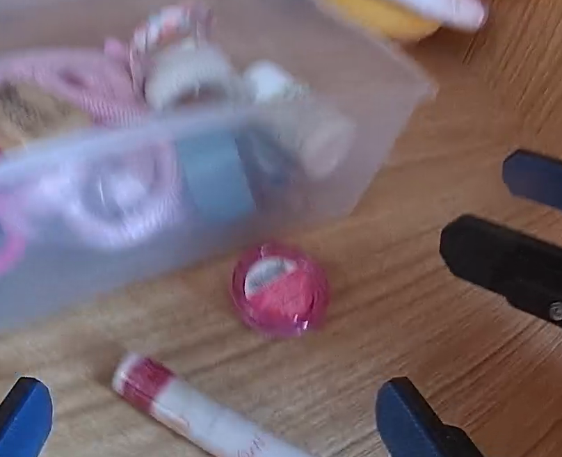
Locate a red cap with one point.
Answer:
(236,435)

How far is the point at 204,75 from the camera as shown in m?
0.15

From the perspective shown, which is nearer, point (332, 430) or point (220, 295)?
point (332, 430)

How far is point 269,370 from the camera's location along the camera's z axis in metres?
0.14

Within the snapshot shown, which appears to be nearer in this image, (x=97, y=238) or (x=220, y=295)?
(x=97, y=238)

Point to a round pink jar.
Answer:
(279, 289)

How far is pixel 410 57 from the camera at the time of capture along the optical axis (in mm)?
328

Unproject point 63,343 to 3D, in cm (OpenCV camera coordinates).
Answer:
(-7.3, 3.9, 12.8)

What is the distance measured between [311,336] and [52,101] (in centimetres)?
12.0

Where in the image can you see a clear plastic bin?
(76, 261)

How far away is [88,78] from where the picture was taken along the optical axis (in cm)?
16.6

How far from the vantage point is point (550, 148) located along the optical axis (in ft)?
1.01

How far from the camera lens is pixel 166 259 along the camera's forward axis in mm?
147

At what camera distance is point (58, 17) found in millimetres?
188

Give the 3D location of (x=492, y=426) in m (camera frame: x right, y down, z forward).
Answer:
(0.091, 0.078, 0.148)

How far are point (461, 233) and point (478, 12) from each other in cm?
23.5

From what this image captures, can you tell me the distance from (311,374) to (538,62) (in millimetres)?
321

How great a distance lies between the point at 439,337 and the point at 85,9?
0.784ft

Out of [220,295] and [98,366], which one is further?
[220,295]

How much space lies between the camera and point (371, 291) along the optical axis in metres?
0.17
